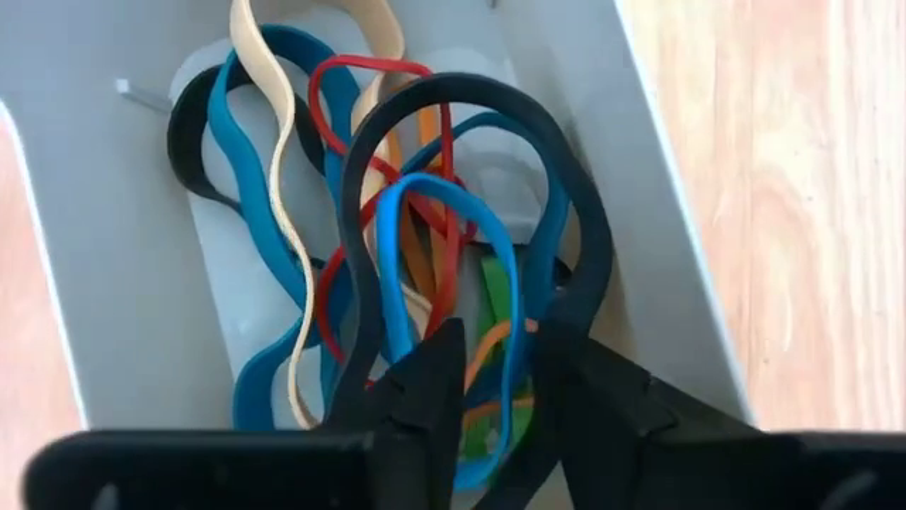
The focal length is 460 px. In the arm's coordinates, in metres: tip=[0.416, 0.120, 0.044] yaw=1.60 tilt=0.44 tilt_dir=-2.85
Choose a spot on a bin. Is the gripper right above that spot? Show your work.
Bin: at (115, 284)
Spot straight below the gripper: (499, 336)
Gap right in the image: about -0.105 m
Gap up in the image: about 0.013 m
Image right, in the arm's axes = (cos(yaw), sin(yaw)) = (cos(1.60), sin(1.60)) = (-0.029, 1.000)
Image up, in the arm's axes = (-sin(yaw), cos(yaw)) = (-1.000, -0.029)
Move = gap right * image right + gap up * image up = -0.105 * (-0.029, 1.000) + 0.013 * (-1.000, -0.029) = (-0.010, -0.105) m
New position = tip + move = (0.416, 0.120) + (-0.010, -0.105) = (0.406, 0.015) m
Length of the move = sqrt((-0.010)^2 + (-0.105)^2) = 0.105 m
Lined up (within 0.02 m)? 0.105 >= 0.02, so no
